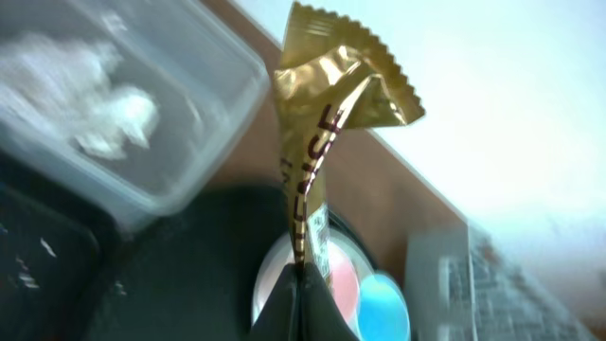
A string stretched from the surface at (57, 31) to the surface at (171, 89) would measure 0.112 metres.
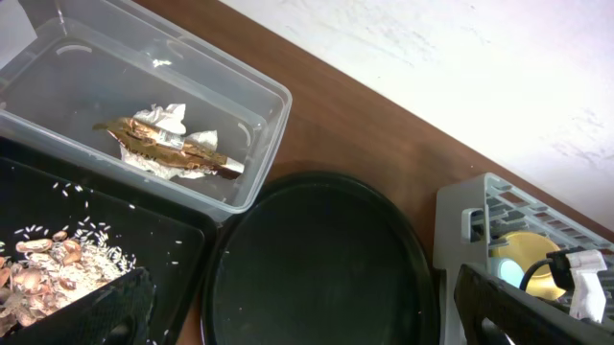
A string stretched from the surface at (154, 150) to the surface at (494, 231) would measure 0.640 metres.
